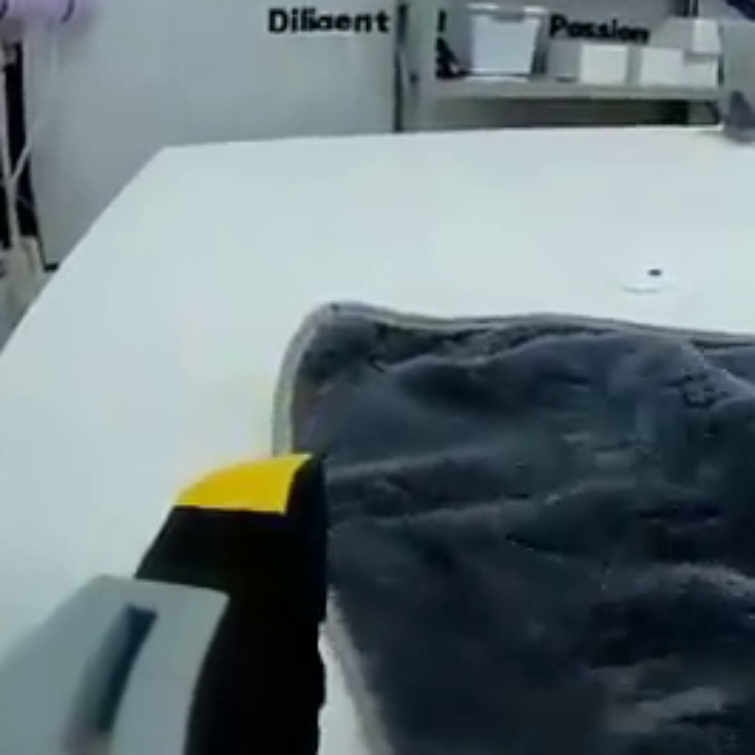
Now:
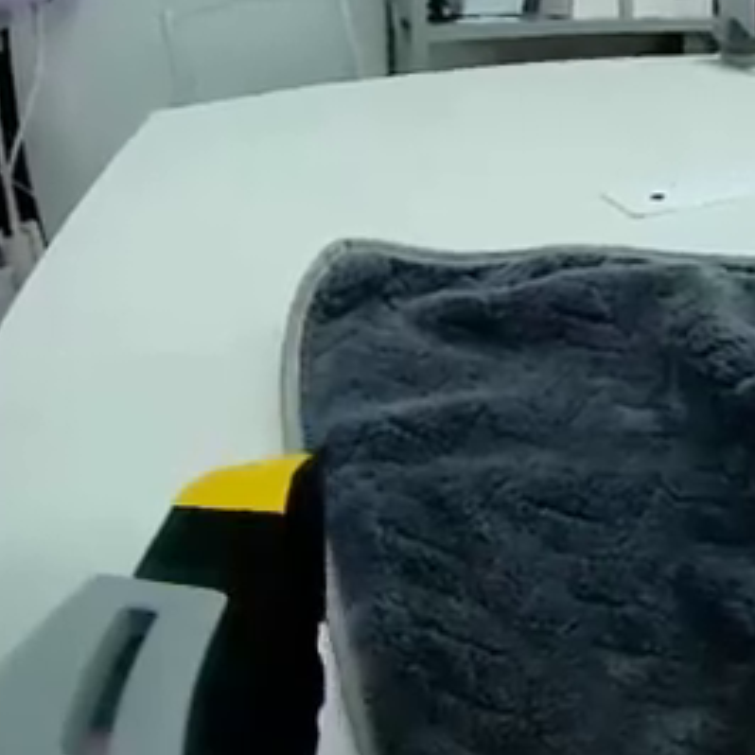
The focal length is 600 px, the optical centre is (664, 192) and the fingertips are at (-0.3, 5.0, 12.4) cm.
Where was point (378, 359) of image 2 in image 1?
[366, 418]
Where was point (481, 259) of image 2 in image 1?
[464, 324]
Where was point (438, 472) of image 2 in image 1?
[424, 526]
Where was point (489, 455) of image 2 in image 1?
[474, 512]
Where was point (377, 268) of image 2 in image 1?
[362, 332]
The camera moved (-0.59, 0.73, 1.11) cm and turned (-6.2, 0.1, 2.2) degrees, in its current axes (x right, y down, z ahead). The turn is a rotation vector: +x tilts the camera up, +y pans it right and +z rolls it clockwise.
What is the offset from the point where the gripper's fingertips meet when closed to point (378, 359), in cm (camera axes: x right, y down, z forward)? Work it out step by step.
In image 1: (366, 418)
Lens distortion: too large to triangulate
Depth by eye ≈ 21.7 cm
Right of the camera ≈ -11.6 cm
Down from the camera ≈ 6.8 cm
From the fingertips = (right, down, depth) − fingertips = (-11.6, 6.8, 21.7) − (-0.3, 5.0, 12.4) = (-11.3, 1.8, 9.3) cm
If I closed now, would that point be between the fingertips? no
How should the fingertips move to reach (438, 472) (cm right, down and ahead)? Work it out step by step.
In image 1: (424, 526)
Lens distortion: too large to triangulate
Depth by eye ≈ 16.9 cm
Right of the camera ≈ -7.3 cm
Down from the camera ≈ 9.1 cm
From the fingertips = (right, down, depth) − fingertips = (-7.3, 9.1, 16.9) − (-0.3, 5.0, 12.4) = (-7.0, 4.1, 4.5) cm
If I closed now, would that point be between the fingertips? no
